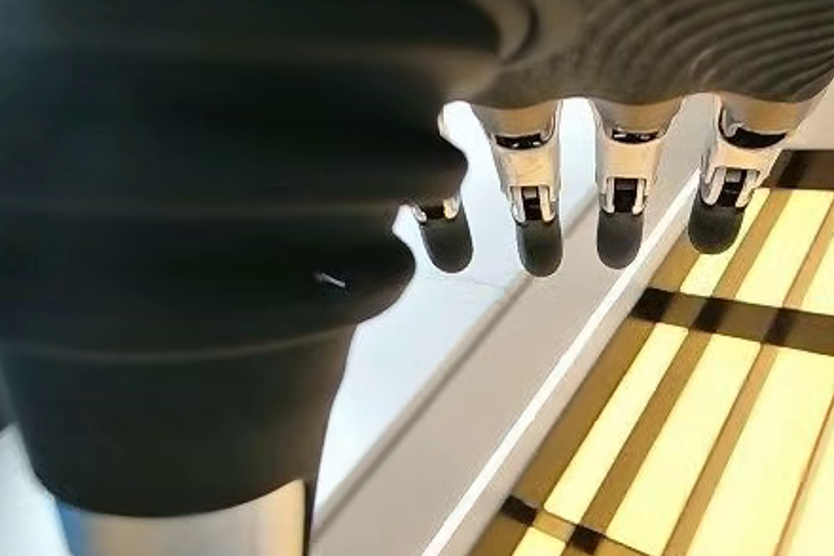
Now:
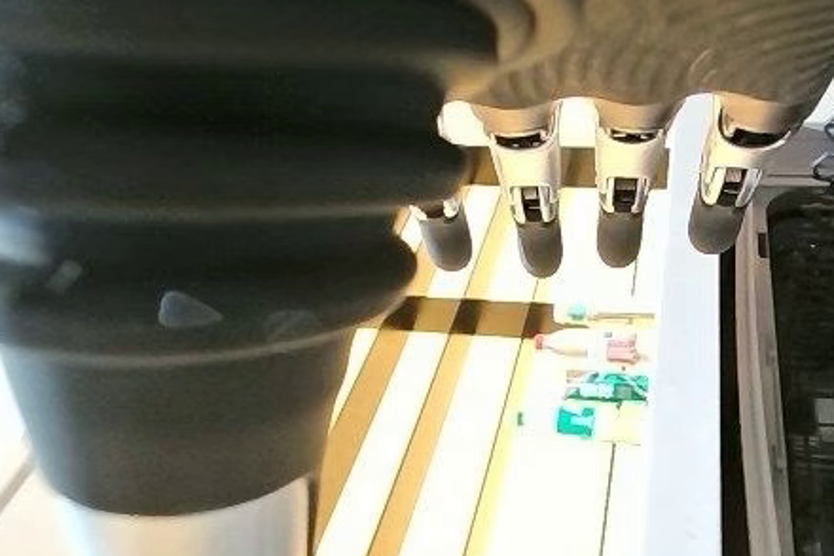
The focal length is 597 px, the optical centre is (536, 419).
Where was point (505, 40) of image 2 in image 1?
on the gripper
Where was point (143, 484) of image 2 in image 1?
on the gripper
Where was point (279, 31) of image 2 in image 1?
on the gripper
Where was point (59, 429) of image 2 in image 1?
on the gripper
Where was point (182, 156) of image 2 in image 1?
on the gripper
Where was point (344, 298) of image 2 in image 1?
on the gripper
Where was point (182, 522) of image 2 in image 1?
on the gripper
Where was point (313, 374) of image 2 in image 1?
on the gripper
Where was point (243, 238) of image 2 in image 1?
on the gripper
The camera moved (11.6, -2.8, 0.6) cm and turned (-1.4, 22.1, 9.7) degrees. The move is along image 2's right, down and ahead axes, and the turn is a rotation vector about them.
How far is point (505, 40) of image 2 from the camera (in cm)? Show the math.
In image 1: it moves with the camera, so can't triangulate
Depth ~ 6.9 cm
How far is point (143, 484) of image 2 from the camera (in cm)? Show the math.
In image 1: it moves with the camera, so can't triangulate
Depth ~ 6.8 cm
